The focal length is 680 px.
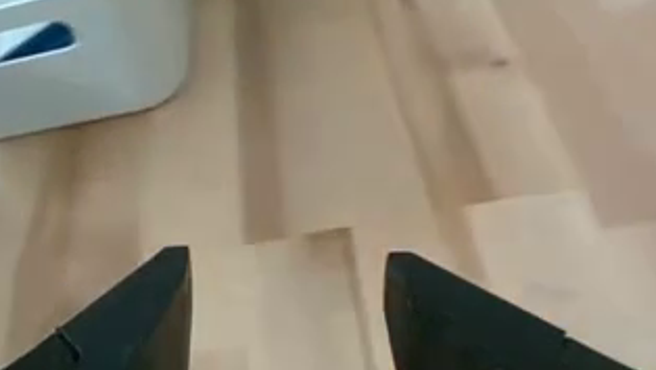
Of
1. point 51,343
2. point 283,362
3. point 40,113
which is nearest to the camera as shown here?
point 51,343

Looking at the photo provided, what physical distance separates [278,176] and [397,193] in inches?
2.02

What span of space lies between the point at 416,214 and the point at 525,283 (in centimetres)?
4.7

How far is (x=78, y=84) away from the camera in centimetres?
31.0

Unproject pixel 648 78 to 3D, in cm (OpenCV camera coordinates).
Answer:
(12.9, -4.4, 29.5)

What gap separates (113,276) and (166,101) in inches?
4.01

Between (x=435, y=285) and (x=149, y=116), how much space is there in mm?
262

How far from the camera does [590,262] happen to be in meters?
0.248

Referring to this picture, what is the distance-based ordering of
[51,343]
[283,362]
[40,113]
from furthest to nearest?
1. [40,113]
2. [283,362]
3. [51,343]

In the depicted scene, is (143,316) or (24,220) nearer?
(143,316)

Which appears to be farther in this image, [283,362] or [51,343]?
[283,362]

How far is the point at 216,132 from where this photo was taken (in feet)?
1.033

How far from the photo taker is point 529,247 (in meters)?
0.255

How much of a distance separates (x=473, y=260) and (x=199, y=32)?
0.197 metres

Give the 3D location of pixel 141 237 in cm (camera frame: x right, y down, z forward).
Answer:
(-8.1, 2.2, 28.3)

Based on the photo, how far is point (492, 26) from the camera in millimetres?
329

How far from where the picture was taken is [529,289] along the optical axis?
24.5cm

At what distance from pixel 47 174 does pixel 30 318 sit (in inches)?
3.14

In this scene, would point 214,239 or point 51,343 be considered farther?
point 214,239

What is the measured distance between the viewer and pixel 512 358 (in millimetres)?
74

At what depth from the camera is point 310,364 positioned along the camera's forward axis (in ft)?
0.780

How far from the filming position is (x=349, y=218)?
0.898 ft

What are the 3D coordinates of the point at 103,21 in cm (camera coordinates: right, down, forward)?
(-9.8, -7.1, 28.3)
